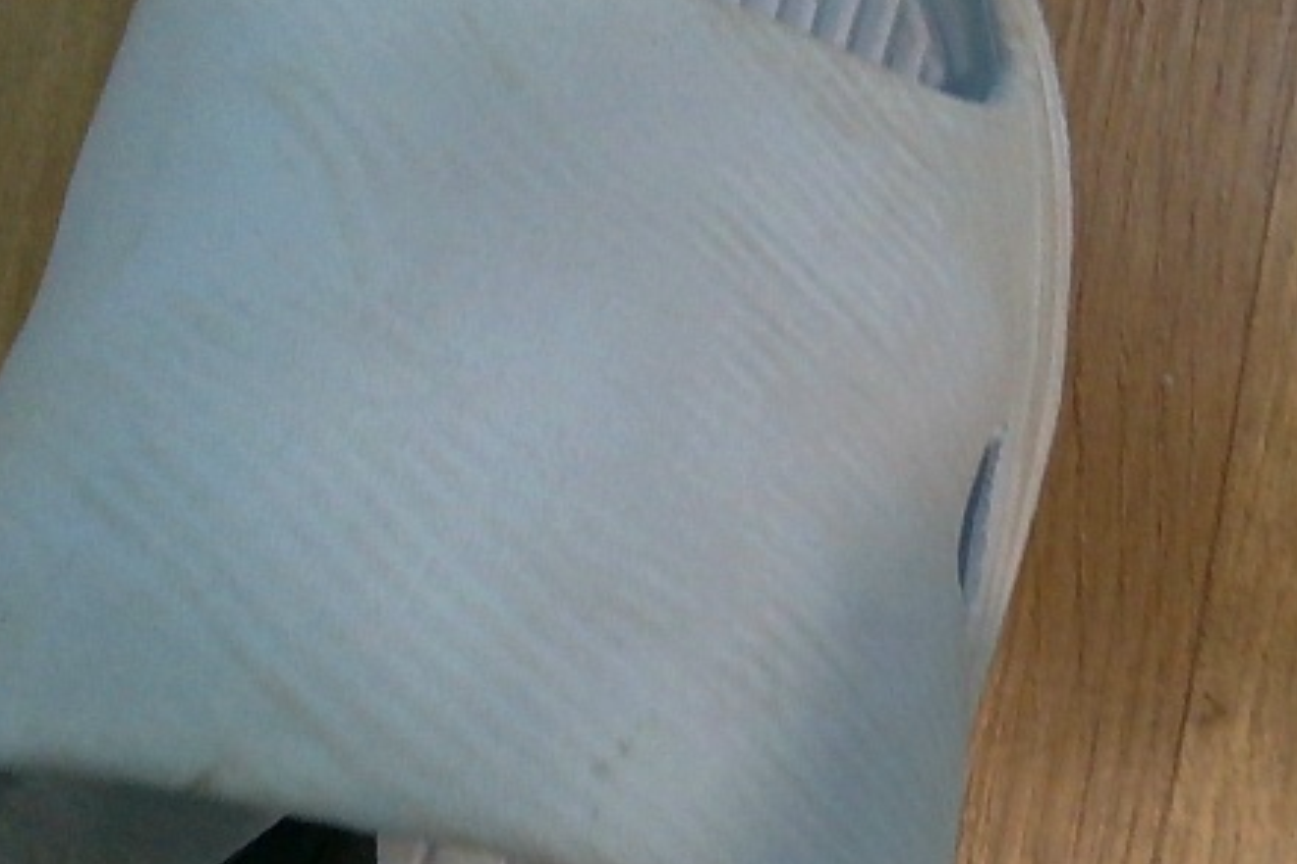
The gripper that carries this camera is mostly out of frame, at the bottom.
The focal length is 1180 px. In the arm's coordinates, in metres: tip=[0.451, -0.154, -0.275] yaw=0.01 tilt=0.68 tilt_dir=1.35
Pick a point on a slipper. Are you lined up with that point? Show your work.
Slipper: at (502, 458)
Going straight down, the gripper lands at: (859, 822)
Error right in the picture ≈ -0.031 m
Error up in the picture ≈ 0.026 m
Picture right, in the arm's axes = (cos(yaw), sin(yaw)) = (cos(0.01), sin(0.01)) = (1.000, 0.010)
Picture up, in the arm's axes = (-sin(yaw), cos(yaw)) = (-0.010, 1.000)
Move = error right · picture right + error up · picture up = -0.031 · (1.000, 0.010) + 0.026 · (-0.010, 1.000) = (-0.031, 0.026) m
Target = tip + move = (0.451, -0.154) + (-0.031, 0.026) = (0.420, -0.128) m
Length of the move = √((-0.031)² + 0.026²) = 0.040 m
Lined up (within 0.02 m)? 0.040 ≥ 0.02, so no
